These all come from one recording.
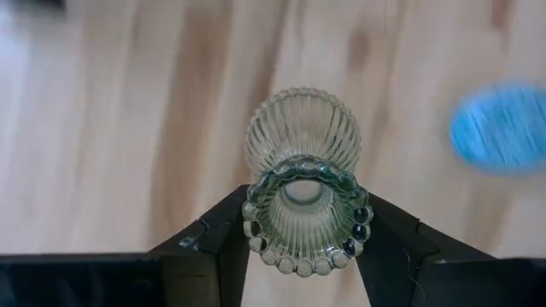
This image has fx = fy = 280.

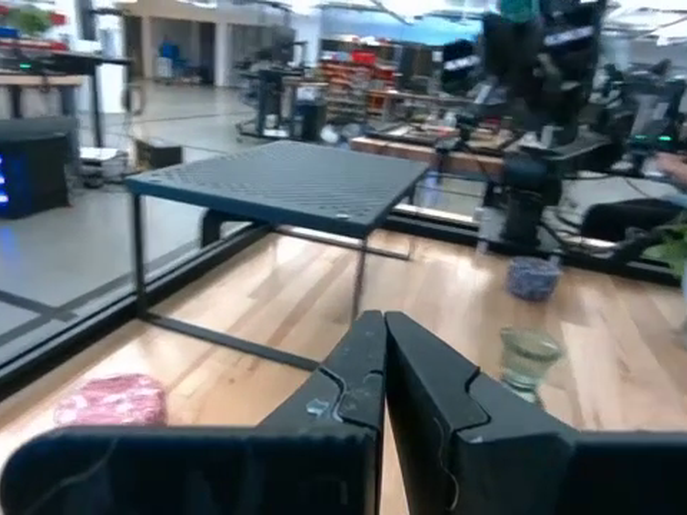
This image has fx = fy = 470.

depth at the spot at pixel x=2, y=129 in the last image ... 254.8 centimeters.
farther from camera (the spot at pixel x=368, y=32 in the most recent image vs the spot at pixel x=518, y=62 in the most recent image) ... The spot at pixel x=368, y=32 in the most recent image.
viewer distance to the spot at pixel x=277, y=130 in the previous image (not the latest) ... 8.9 centimeters.
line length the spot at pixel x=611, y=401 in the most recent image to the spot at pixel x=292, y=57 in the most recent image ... 378.1 centimeters.
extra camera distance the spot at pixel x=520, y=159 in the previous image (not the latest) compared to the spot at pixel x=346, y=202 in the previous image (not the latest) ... 8.6 centimeters.
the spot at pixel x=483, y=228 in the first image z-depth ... 19.9 centimeters.
